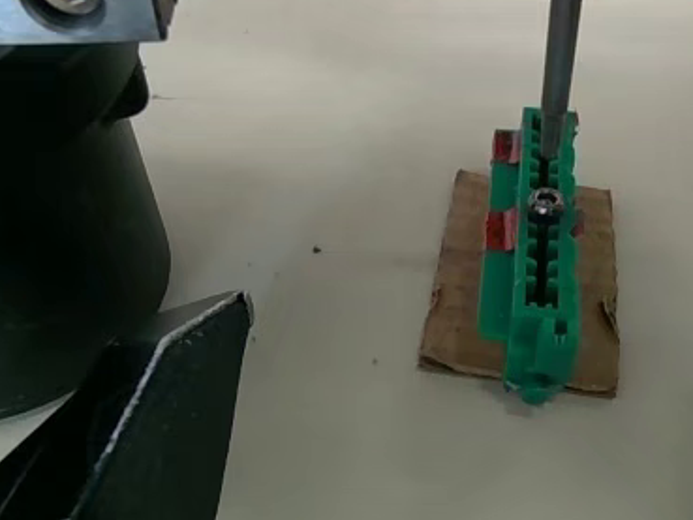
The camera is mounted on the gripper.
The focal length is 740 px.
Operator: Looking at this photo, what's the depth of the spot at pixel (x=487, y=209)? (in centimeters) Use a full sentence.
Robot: The spot at pixel (x=487, y=209) sits 12.2 centimeters from the camera.
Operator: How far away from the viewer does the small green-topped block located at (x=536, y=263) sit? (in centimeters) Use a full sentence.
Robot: The small green-topped block located at (x=536, y=263) lies at roughly 9.7 centimeters from the camera.
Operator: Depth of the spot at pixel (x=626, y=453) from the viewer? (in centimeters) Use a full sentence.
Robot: The distance between the lens and the spot at pixel (x=626, y=453) is 9.3 centimeters.
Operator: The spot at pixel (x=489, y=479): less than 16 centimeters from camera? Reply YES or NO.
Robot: YES
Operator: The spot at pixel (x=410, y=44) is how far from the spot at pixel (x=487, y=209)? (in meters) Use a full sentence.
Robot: The actual distance between the spot at pixel (x=487, y=209) and the spot at pixel (x=410, y=44) is close to 0.053 meters.
